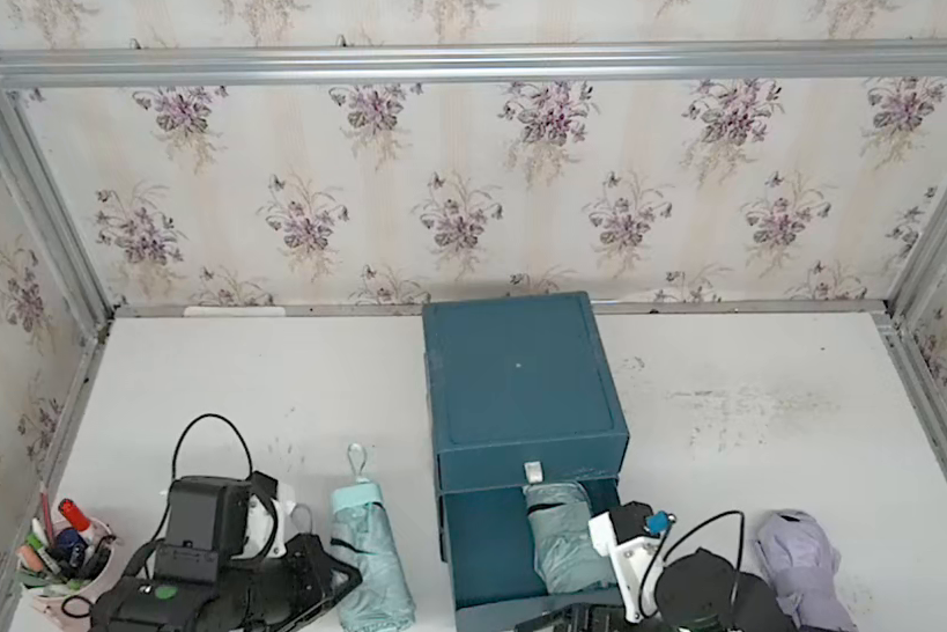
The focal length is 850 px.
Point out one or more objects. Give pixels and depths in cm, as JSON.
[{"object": "cup of coloured pens", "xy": [59, 538], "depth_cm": 87.7}]
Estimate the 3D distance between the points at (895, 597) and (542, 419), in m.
0.47
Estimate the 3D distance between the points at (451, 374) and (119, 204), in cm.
57.2
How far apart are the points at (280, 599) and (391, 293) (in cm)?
62.1
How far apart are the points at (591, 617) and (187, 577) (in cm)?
31.0
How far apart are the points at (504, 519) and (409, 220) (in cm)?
47.3
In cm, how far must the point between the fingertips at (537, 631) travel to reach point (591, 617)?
9.1
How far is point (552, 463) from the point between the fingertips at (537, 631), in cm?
17.7
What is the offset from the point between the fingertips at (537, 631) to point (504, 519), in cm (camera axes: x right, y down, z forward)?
-2.1, -6.8, 17.7
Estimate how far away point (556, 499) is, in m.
0.88
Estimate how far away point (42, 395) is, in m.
1.13
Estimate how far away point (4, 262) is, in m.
1.04
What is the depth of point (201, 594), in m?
0.60
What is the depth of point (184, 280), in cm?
122.7
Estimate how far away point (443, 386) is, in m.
0.85
